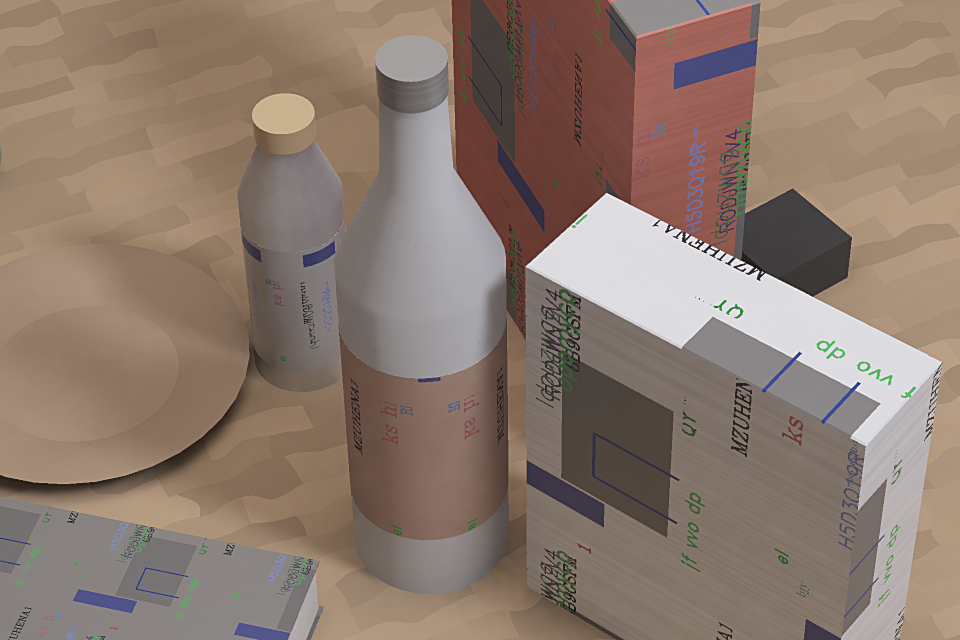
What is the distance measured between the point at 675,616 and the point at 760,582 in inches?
2.76

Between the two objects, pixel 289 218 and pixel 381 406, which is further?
pixel 289 218

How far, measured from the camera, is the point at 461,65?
1383 millimetres

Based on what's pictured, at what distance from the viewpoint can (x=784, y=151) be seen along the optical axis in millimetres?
1523

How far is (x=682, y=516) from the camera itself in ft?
3.89

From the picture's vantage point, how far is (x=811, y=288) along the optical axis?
1.43 m

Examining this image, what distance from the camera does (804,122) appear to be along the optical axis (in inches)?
60.62

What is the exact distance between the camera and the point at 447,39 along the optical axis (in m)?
1.60

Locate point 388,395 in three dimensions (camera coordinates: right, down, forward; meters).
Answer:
(-0.041, 0.034, 1.207)

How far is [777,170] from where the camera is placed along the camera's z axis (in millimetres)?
1511

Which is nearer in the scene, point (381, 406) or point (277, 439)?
point (381, 406)

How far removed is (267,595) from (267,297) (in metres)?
0.17

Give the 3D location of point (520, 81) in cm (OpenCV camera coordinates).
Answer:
(1.9, -11.5, 130.0)

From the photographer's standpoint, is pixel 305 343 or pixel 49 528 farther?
pixel 305 343

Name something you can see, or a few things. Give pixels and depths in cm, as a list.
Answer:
- plate [111, 361]: 140.8 cm

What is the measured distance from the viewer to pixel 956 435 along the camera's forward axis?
1.37 m

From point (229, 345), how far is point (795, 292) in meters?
0.38

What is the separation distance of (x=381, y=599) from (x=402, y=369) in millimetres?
156
